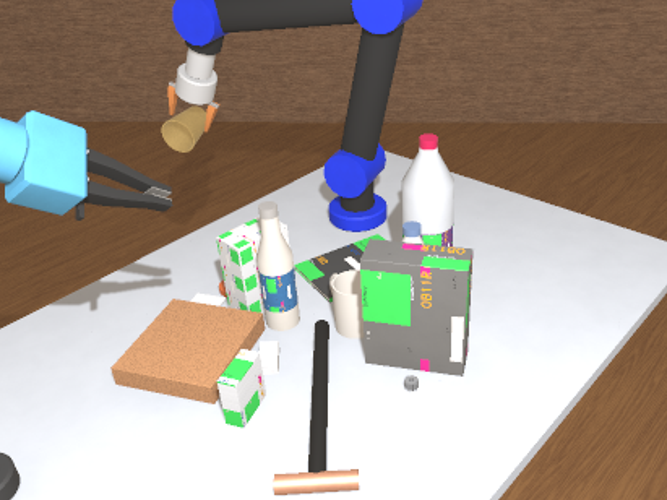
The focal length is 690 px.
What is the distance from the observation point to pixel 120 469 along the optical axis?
0.969 meters

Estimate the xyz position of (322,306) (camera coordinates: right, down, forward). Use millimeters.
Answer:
(-20, 102, 1255)

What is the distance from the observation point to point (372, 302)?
1.043 metres

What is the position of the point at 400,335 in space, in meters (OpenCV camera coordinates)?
(0.103, 0.132, 1.062)

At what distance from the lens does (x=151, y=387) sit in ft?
3.576

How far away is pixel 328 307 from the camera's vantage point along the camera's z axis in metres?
1.249

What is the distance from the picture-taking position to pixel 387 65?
1.278m

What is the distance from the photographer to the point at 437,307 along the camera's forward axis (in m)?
1.013

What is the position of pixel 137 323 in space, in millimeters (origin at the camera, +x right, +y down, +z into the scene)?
(-348, 131, 1249)

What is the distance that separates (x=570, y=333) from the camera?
44.84 inches

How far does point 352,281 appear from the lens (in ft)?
3.915

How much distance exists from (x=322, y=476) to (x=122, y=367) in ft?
1.270

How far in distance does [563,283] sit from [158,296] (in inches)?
29.99

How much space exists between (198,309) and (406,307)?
1.275 feet

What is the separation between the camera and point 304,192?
5.374 ft
